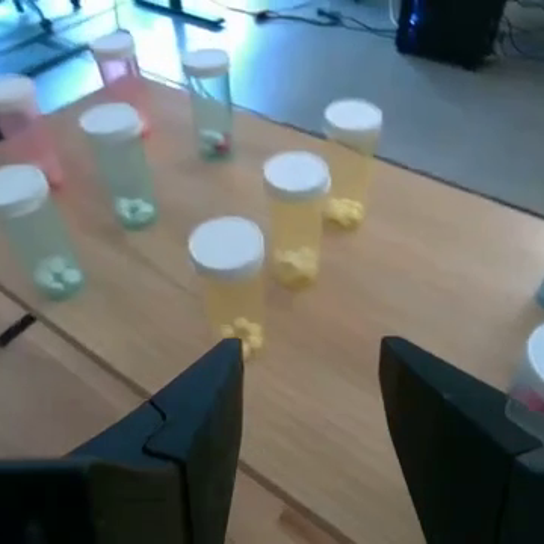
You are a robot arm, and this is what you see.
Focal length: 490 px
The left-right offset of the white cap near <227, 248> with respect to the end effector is 2.6 cm left.
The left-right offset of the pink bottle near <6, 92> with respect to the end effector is 14.7 cm left.
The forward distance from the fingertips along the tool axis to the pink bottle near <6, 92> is 17.0 cm.
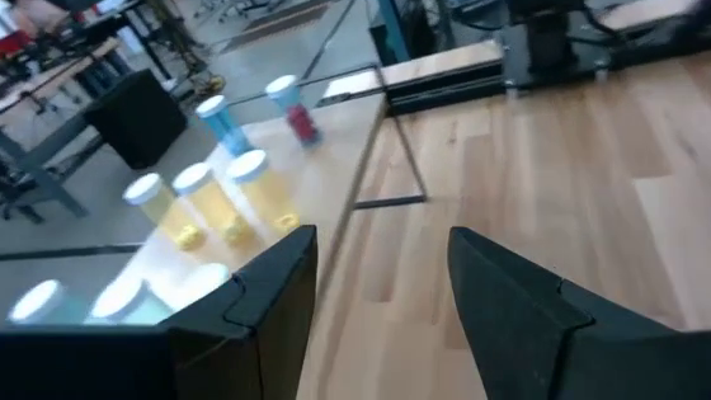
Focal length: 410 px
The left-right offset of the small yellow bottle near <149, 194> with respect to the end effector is 16.0 cm left.
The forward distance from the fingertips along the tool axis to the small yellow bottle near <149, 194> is 17.9 cm.
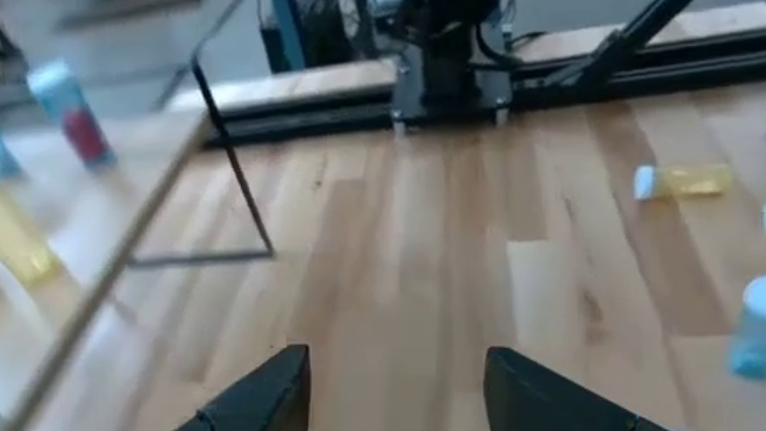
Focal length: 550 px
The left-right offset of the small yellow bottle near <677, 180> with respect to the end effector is 24.1 cm right.
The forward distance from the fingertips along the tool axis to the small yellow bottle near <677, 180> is 33.5 cm.
